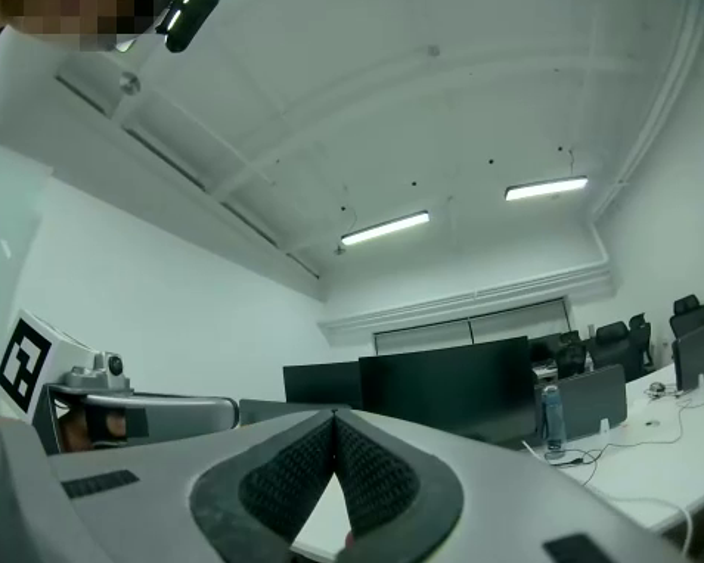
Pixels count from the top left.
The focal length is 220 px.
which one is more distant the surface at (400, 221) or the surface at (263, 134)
the surface at (400, 221)

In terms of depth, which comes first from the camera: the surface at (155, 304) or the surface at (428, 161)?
The surface at (155, 304), I think.

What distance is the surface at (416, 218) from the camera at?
Depth: 2.79m.

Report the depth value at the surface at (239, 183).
2.53m.

